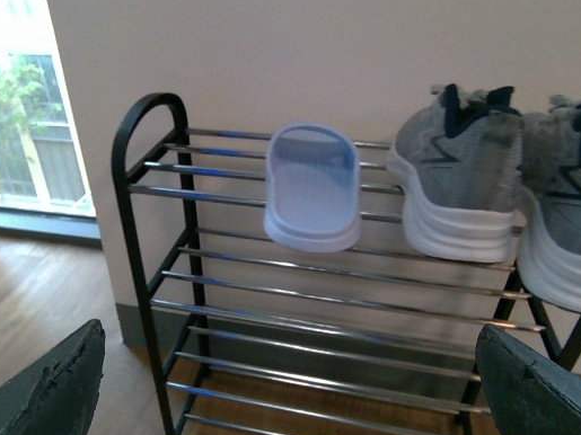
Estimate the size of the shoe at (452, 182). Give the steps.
Actual span ≈ 13.3 cm
Edges: (448, 258), (458, 90)
Apparent span = √((458 - 448)² + (258 - 90)²) = 168 px
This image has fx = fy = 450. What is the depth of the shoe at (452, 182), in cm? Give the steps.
Depth = focal length × actual span / apparent span = 450 × 13.3 / 168 = 35.6 cm
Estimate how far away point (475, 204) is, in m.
0.32
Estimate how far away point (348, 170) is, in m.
0.43
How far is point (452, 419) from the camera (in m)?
0.81
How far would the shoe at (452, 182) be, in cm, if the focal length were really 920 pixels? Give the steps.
Depth = focal length × actual span / apparent span = 920 × 13.3 / 168 = 72.8 cm
